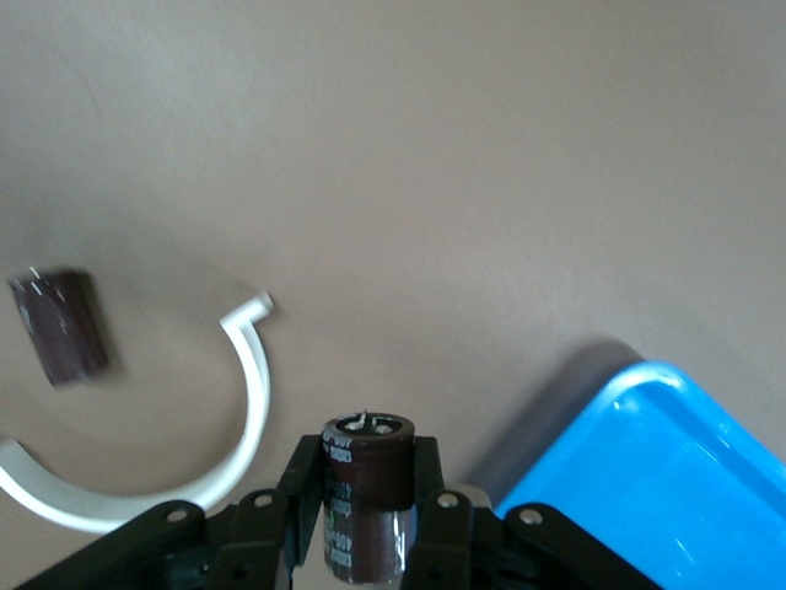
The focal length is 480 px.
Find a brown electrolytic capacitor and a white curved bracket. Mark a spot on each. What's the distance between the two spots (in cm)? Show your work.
Brown electrolytic capacitor: at (50, 298), depth: about 25.5 cm
White curved bracket: at (71, 507), depth: about 27.8 cm
Offset across the image: about 12.3 cm
Depth offset = 27.8 - 25.5 = 2.3 cm
Straight-line distance = sqrt(offset across the image^2 + depth offset^2) = sqrt(12.3^2 + 2.3^2) = 12.5 cm
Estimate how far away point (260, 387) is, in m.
0.273
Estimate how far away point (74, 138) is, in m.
0.257
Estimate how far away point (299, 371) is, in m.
0.296
